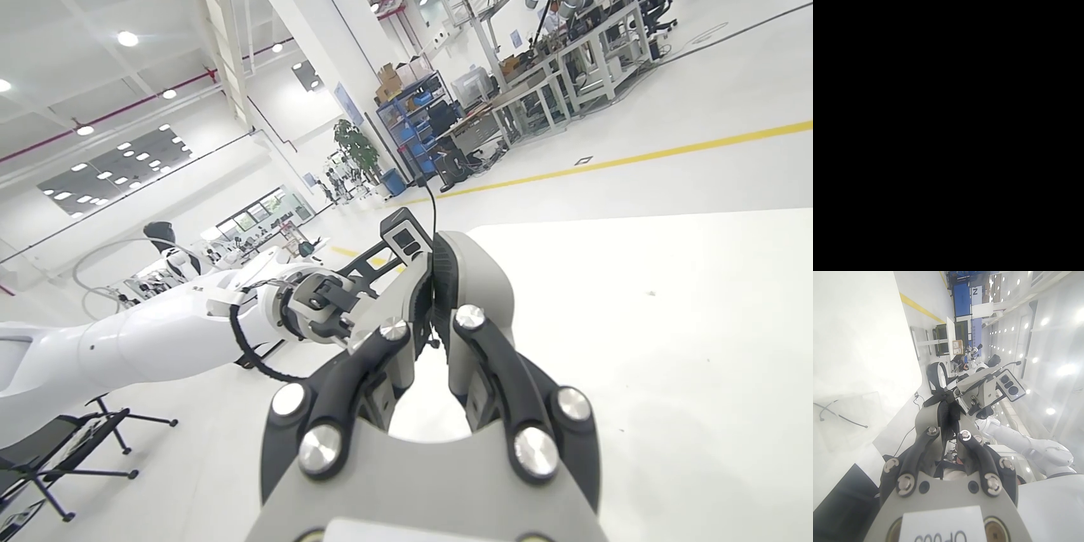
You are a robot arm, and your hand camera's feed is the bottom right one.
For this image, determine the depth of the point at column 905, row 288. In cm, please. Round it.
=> 166 centimetres
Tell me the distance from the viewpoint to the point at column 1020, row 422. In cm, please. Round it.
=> 510 centimetres
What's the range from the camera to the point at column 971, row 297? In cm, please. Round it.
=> 441 centimetres
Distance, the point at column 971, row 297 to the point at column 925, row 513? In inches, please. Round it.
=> 244 inches
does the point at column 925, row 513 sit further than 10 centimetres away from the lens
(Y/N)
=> N
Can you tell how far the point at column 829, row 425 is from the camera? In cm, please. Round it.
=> 21 centimetres
